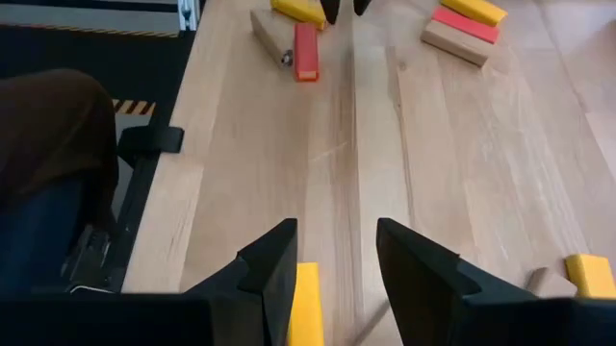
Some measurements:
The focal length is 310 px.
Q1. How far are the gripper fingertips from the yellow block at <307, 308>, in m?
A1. 0.131

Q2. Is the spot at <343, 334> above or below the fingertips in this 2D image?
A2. below

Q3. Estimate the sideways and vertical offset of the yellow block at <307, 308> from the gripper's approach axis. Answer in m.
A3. 0.013 to the left, 0.108 down

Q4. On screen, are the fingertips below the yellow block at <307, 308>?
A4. no

